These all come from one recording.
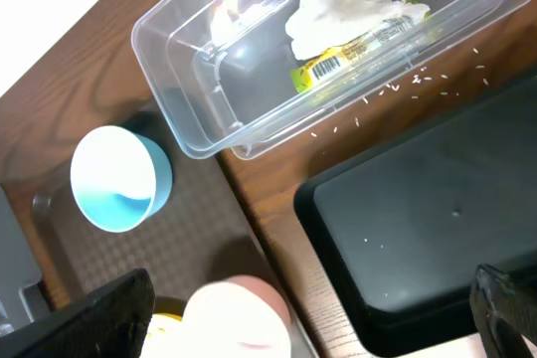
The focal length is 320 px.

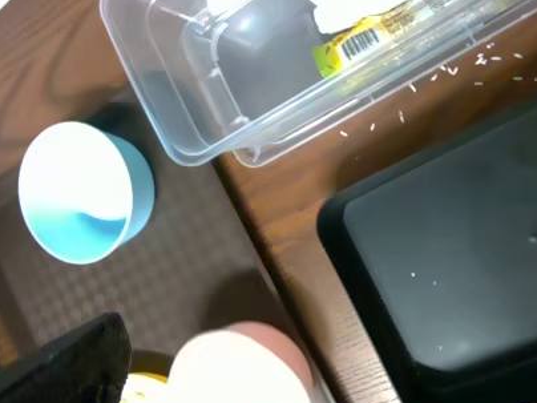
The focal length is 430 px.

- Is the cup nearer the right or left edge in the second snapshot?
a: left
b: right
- a
